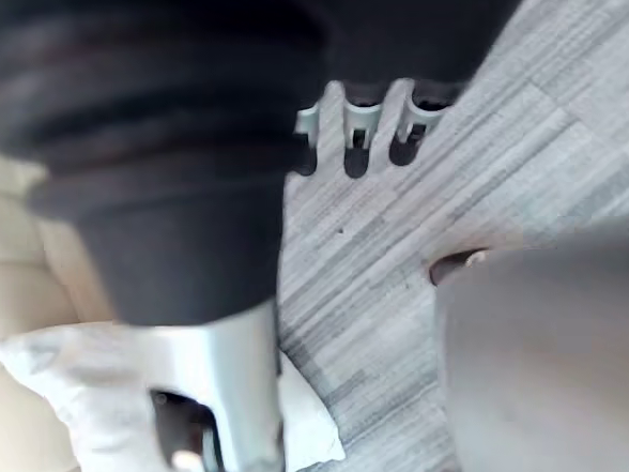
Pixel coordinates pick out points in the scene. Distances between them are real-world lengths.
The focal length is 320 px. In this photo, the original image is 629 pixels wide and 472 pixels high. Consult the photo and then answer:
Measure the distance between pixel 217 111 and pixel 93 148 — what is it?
0.055 feet

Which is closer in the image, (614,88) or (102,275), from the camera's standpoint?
(102,275)

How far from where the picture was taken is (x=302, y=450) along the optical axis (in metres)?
0.548

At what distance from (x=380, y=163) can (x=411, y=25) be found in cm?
54.2

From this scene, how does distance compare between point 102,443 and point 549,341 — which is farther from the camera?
point 102,443

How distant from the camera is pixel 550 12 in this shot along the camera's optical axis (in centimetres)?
51.4

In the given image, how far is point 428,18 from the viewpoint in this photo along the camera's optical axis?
6.5cm

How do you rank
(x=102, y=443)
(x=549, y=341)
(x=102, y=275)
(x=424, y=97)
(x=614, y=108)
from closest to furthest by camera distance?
1. (x=102, y=275)
2. (x=424, y=97)
3. (x=549, y=341)
4. (x=102, y=443)
5. (x=614, y=108)

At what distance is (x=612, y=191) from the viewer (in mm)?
461

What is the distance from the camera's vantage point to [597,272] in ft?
0.455

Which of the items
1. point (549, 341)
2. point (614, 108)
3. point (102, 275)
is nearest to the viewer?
point (102, 275)

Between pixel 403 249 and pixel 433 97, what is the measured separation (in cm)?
46.4

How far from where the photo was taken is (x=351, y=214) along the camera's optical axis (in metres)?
0.601

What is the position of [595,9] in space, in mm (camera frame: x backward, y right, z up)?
(-491, 424, 343)

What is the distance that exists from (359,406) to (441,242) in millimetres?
313

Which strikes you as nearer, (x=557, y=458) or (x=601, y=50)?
(x=557, y=458)

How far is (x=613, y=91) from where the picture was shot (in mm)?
473

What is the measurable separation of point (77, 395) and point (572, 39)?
85.2cm

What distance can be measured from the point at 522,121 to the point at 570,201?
14.2 cm

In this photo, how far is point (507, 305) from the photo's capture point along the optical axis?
0.569ft

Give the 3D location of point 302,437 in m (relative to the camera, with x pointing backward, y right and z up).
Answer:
(-0.549, -0.022, -0.350)

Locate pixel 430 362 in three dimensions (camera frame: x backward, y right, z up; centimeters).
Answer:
(-52.0, 18.7, -20.5)

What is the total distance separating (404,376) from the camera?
0.531 metres
